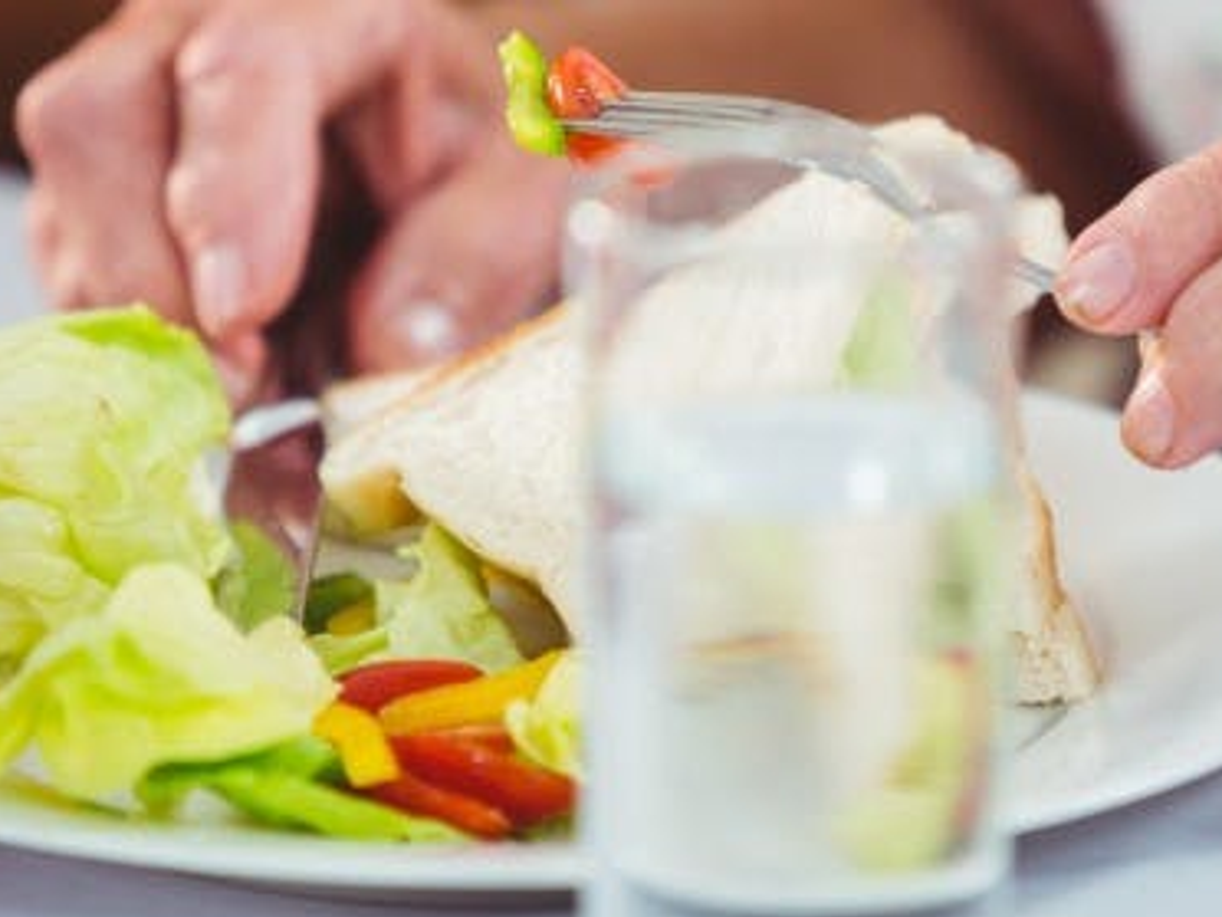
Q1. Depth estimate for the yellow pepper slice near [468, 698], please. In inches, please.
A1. 27.5in

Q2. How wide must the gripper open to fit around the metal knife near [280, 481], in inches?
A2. 0.6in

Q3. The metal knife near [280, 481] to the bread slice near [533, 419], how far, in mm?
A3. 59mm

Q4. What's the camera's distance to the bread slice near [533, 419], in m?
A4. 0.792m

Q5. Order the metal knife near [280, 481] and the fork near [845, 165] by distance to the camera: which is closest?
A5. the fork

